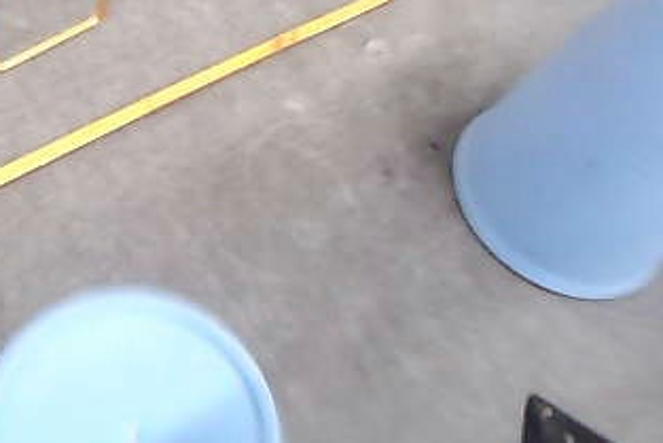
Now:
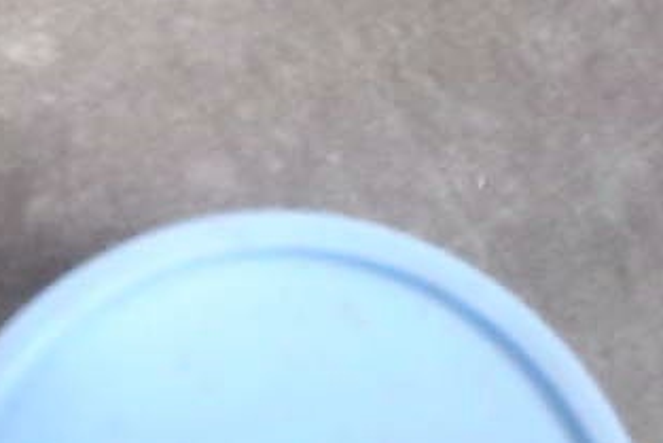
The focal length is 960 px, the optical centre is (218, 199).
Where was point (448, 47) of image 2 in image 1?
[245, 235]
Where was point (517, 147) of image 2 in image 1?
[292, 294]
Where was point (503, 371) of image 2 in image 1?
[189, 330]
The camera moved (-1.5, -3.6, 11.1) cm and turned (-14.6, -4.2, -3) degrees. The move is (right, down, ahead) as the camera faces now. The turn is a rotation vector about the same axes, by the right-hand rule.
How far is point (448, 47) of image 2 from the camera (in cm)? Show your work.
Match in image 1: (245, 235)
Lens distortion: small
Without the rotation = (245, 235) rotated by (14.6, 4.2, 3) degrees = (322, -10)
Disparity in x = 322 − 448 = -126 px
Pixels from centre = 322 − 218 = 104 px
Depth = (focal length × move right − pixels from centre × move ahead) ÷ disparity = (960 × (-1.5) − 104 × 11.1) ÷ (-126) = (-1440 − 1154.4) ÷ (-126) = -2594.4 ÷ (-126) = 20.6 cm
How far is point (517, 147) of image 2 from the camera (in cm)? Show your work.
Match in image 1: (292, 294)
Lens distortion: small
Without the rotation = (292, 294) rotated by (14.6, 4.2, 3) degrees = (366, 53)
Disparity in x = 366 − 517 = -151 px
Pixels from centre = 366 − 218 = 148 px
Depth = (focal length × move right − pixels from centre × move ahead) ÷ disparity = (960 × (-1.5) − 148 × 11.1) ÷ (-151) = (-1440 − 1642.8) ÷ (-151) = -3082.8 ÷ (-151) = 20.4 cm
